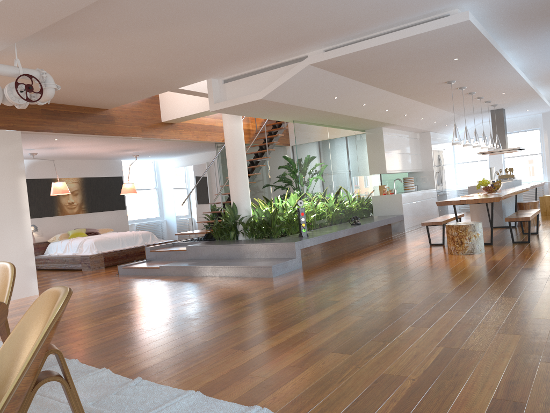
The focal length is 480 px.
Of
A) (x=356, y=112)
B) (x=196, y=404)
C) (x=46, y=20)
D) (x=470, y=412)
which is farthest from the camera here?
(x=356, y=112)

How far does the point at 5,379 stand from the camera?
1.93 m

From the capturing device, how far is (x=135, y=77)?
605cm

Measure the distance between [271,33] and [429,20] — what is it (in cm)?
166

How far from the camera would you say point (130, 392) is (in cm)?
267

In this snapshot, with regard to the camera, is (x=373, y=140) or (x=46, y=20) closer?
(x=46, y=20)

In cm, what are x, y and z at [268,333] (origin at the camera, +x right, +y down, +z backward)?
(-5, 95, -359)

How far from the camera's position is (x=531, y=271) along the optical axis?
4.83 meters

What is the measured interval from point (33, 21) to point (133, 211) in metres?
9.20

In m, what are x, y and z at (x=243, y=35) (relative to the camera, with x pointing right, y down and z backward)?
(-0.33, -1.76, -4.93)

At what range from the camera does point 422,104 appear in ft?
30.5

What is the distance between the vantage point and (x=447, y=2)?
4589 millimetres

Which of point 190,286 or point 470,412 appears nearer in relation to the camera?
point 470,412

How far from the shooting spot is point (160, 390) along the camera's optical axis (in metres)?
2.67

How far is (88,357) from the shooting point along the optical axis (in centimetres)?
343

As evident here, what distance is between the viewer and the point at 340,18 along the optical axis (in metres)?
4.70

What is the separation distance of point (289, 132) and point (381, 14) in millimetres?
7505

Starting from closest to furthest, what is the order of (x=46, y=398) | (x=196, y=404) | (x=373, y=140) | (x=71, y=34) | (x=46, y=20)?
(x=196, y=404) < (x=46, y=398) < (x=46, y=20) < (x=71, y=34) < (x=373, y=140)

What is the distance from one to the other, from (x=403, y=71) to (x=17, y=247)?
5726 mm

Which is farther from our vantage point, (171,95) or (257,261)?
(171,95)

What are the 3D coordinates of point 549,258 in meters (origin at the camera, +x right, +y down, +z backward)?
(3.12, 0.60, -5.42)

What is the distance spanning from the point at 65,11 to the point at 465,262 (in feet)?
16.2

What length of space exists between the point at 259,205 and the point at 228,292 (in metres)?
4.67
